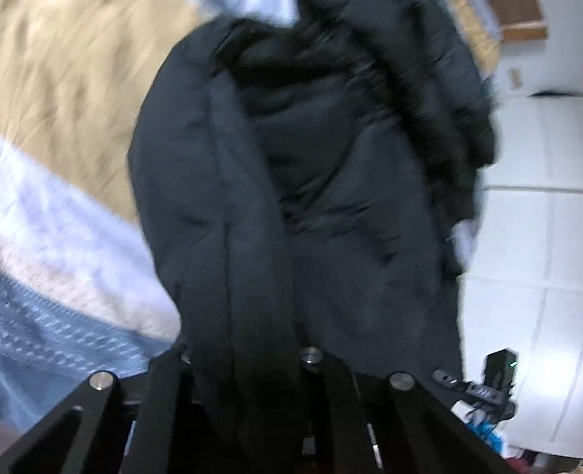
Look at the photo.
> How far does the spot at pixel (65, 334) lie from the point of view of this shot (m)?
The spot at pixel (65, 334) sits about 0.151 m away.
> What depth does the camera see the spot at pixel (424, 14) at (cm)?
Roughly 24.1 cm.
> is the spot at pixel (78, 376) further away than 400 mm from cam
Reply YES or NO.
NO
